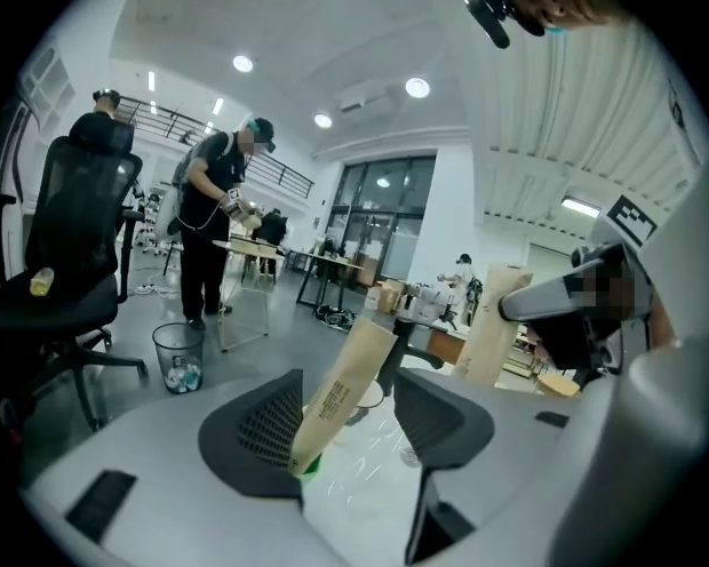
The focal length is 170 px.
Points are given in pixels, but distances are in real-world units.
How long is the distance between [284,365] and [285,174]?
641.2cm

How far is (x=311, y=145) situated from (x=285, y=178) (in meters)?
1.805

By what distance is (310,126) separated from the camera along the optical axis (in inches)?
178.87

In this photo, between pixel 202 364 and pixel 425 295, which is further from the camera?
pixel 425 295

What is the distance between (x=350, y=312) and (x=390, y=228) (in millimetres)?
3269

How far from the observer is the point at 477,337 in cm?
13.3

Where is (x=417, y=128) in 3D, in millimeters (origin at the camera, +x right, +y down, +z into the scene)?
(1737, -4223, 3610)

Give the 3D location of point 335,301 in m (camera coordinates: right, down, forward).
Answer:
(-0.368, 0.348, 3.340)

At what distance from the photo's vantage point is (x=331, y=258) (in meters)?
2.098

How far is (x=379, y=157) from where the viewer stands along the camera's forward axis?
4.763 metres

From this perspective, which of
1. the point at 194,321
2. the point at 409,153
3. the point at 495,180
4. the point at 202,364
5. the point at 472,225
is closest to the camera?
the point at 202,364

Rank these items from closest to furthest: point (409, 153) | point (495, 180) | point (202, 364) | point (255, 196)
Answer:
point (202, 364)
point (495, 180)
point (409, 153)
point (255, 196)

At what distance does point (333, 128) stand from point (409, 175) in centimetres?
311.3

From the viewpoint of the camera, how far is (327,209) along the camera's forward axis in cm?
580.2

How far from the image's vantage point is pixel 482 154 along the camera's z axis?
143.7cm

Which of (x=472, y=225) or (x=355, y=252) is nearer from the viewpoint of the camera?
(x=472, y=225)

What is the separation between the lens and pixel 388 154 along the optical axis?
4539mm

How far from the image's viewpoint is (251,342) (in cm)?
114.9

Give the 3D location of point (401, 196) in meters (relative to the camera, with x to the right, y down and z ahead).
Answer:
(1.345, -2.479, 4.495)

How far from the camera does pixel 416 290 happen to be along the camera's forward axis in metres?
3.526

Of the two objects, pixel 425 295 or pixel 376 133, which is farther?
pixel 376 133

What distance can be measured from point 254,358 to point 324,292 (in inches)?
69.90

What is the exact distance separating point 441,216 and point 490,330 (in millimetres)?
4240
